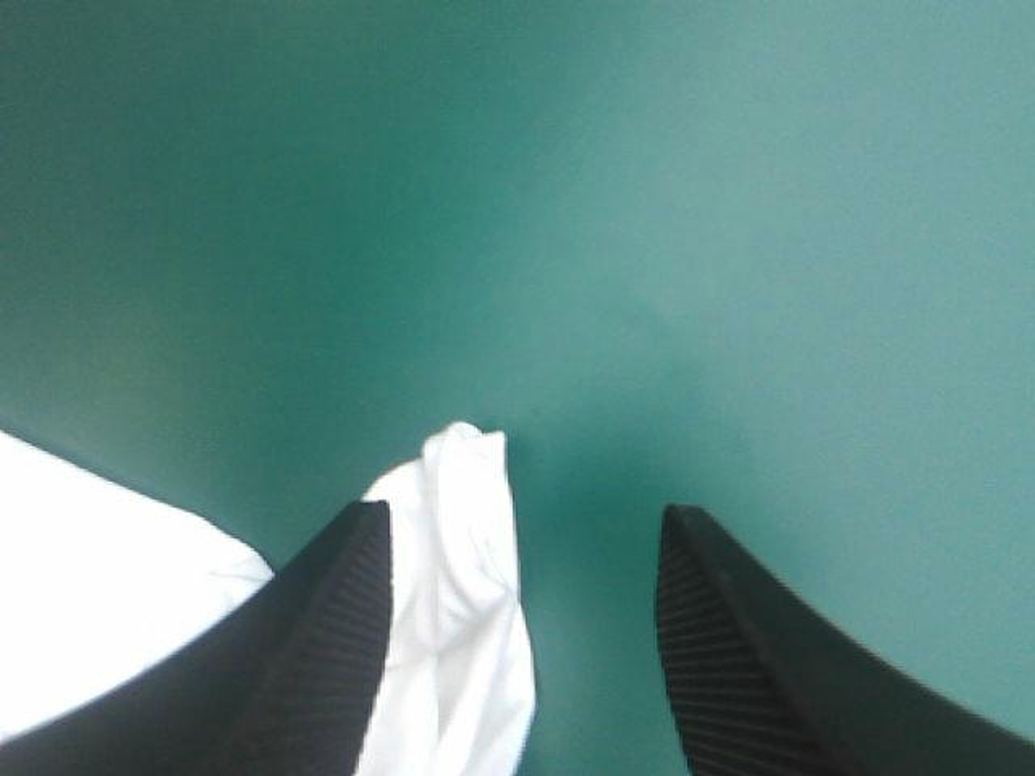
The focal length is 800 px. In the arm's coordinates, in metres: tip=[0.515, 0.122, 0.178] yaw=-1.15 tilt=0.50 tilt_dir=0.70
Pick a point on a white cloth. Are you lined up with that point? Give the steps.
White cloth: pixel (455, 704)
Going straight down, the gripper lands at: (572, 508)
Error right in the picture ≈ -0.029 m
Error up in the picture ≈ -0.050 m
Picture right, in the arm's axes = (cos(yaw), sin(yaw)) = (cos(-1.15), sin(-1.15)) = (0.408, -0.913)
Picture up, in the arm's axes = (-sin(yaw), cos(yaw)) = (0.913, 0.408)
Move = error right · picture right + error up · picture up = -0.029 · (0.408, -0.913) + (-0.050) · (0.913, 0.408) = (-0.057, 0.006) m
Goal = tip + move = (0.515, 0.122) + (-0.057, 0.006) = (0.458, 0.128) m
Distance to move = √((-0.057)² + 0.006²) = 0.057 m
Lined up (within 0.02 m)? 0.057 ≥ 0.02, so no
